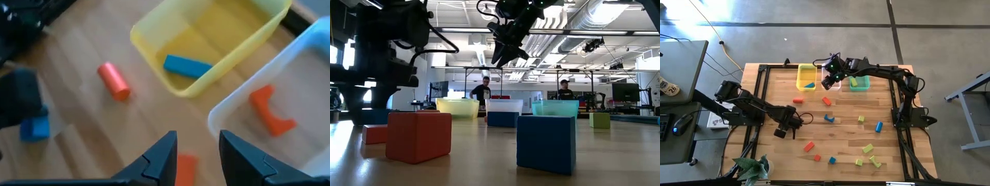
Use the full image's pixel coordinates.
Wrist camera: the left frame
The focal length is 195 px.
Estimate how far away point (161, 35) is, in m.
0.314
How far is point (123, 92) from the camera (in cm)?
31.1
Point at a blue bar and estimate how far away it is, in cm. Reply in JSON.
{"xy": [187, 65], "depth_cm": 30.0}
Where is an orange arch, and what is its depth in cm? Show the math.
Pixel: (266, 110)
Opposite edges: (258, 89), (285, 132)
Apparent size = √((285 − 258)² + (132 − 89)²) = 51 px
True size ≈ 6.5 cm
Depth = focal length × true size ÷ apparent size = 195 × 6.5 ÷ 51 = 24.9 cm
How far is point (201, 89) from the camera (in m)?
0.289
